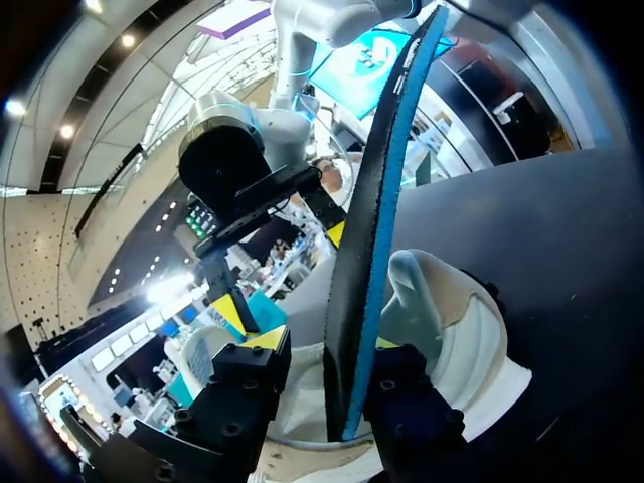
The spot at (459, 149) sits 139.3 cm from the camera.
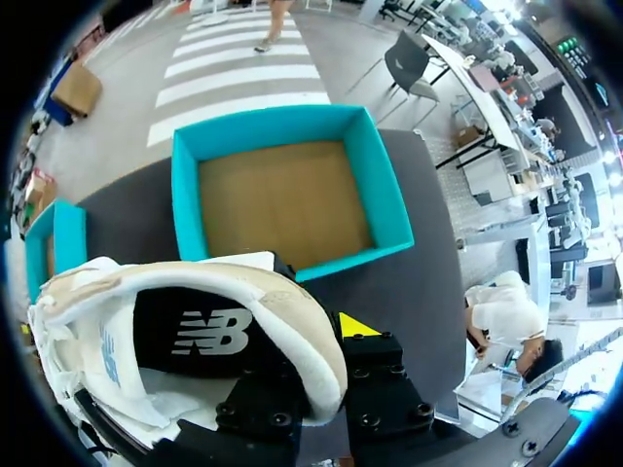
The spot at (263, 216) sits 40.9 cm from the camera.
